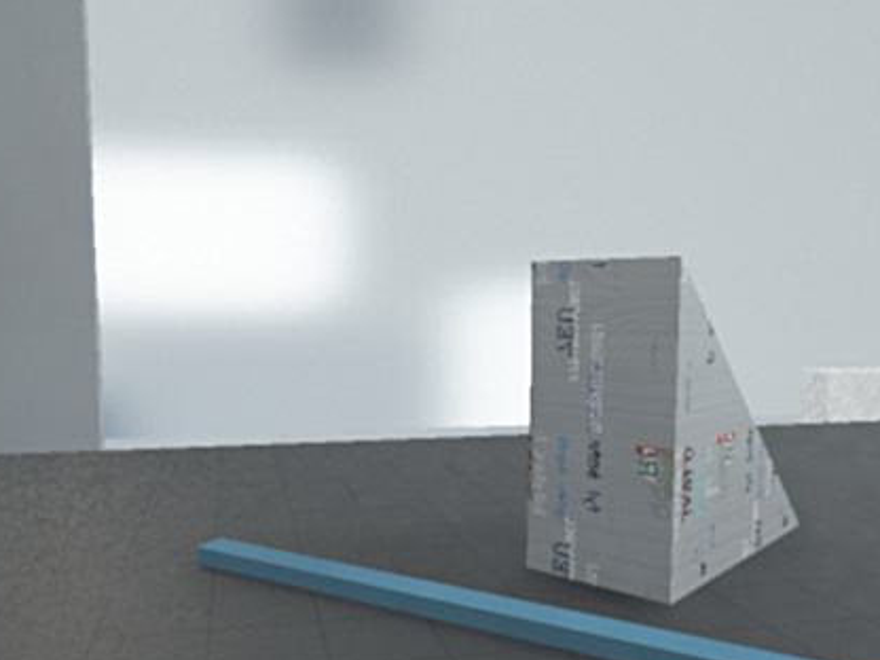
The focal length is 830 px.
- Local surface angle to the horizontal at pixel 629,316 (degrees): 90
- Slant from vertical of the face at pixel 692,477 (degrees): 0
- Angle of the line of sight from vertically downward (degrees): 88
